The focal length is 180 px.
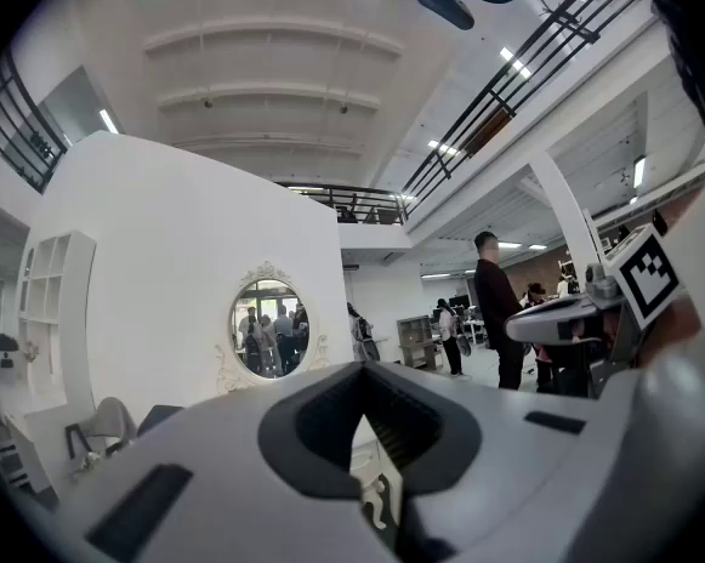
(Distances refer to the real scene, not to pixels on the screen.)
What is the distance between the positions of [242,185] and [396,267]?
375.0 centimetres

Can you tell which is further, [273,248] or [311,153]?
[311,153]

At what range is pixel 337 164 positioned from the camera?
4.77 meters

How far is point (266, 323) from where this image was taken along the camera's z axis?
39.17 inches

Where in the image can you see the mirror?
[265, 327]

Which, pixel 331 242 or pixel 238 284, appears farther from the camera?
pixel 331 242

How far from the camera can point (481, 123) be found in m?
1.72

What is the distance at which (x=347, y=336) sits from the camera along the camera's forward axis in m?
1.10

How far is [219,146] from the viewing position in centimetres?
325.0

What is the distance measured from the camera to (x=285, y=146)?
154.15 inches

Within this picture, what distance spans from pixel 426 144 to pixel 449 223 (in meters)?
3.23

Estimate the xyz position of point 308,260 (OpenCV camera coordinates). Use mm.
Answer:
(-273, -132, 1123)

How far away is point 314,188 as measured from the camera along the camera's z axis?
10.609 feet

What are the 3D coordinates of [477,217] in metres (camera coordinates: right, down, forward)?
(2.200, -1.116, 2.737)

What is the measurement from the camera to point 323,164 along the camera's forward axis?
4.67 meters

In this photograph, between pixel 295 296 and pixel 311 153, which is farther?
pixel 311 153

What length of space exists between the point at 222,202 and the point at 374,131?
14.639 feet

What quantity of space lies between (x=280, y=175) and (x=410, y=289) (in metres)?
4.82
